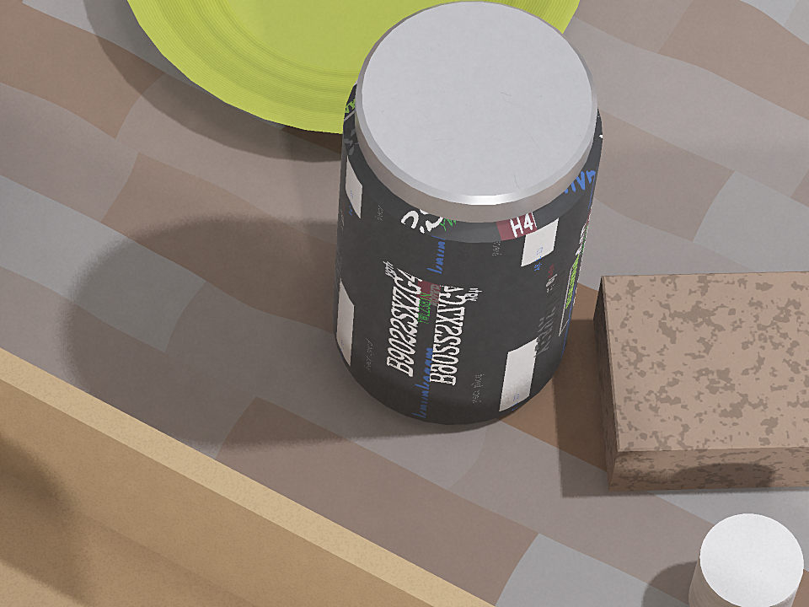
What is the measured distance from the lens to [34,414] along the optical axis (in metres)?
1.145

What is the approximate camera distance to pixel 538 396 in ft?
4.025

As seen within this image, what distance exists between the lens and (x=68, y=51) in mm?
1289

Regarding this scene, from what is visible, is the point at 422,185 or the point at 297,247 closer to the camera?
the point at 422,185

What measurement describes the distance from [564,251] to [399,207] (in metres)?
0.064

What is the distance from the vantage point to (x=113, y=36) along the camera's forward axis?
1293 millimetres

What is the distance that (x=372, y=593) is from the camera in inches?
44.08

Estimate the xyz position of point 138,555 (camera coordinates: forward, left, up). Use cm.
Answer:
(118.6, 9.2, -8.7)

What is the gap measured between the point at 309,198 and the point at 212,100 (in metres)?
0.055

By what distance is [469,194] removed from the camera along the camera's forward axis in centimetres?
108.7

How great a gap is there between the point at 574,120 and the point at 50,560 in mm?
244

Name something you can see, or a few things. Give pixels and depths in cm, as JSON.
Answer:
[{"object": "cylinder", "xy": [747, 565], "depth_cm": 116.1}]

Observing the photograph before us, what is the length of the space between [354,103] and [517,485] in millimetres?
166

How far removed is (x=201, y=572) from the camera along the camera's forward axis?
1.180m

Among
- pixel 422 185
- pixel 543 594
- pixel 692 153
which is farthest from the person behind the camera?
pixel 692 153

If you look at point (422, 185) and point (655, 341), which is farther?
point (655, 341)

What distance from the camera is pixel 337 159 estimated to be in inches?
50.05

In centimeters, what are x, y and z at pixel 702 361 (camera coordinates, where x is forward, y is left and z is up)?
(119.9, -10.4, -2.0)
